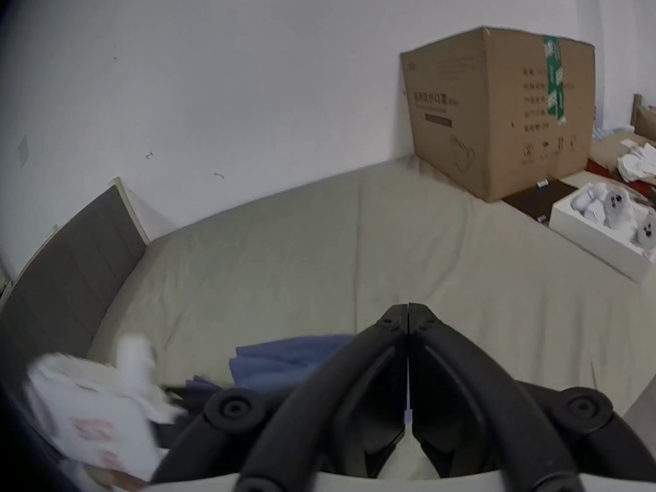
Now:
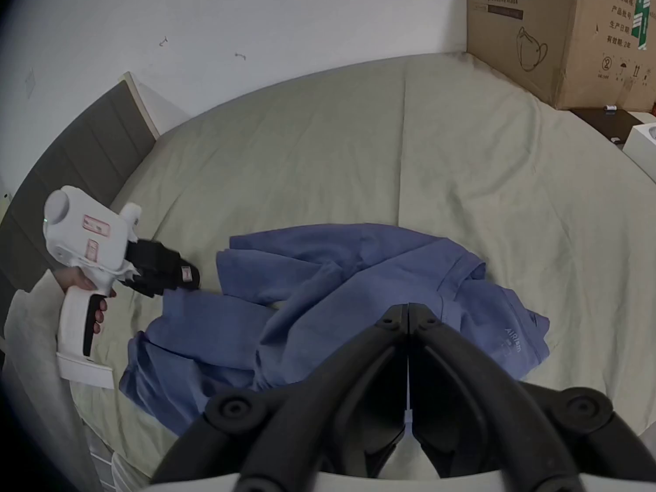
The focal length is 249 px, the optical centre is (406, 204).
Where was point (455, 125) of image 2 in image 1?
[400, 241]
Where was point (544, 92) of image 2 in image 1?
[478, 189]
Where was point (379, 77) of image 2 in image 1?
[340, 195]
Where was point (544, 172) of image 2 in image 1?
[470, 272]
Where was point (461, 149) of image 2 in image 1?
[403, 264]
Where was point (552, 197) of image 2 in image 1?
[475, 293]
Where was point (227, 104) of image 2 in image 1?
[211, 219]
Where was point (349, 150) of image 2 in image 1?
[318, 273]
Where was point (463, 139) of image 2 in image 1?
[405, 254]
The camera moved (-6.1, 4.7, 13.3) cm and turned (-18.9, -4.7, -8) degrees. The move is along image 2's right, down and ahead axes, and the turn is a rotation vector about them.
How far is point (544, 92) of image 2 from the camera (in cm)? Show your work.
Match in image 1: (478, 189)
Lens distortion: too large to triangulate
Depth ≈ 54.6 cm
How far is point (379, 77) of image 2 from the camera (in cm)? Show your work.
Match in image 1: (340, 195)
Lens distortion: too large to triangulate
Depth ≈ 70.6 cm
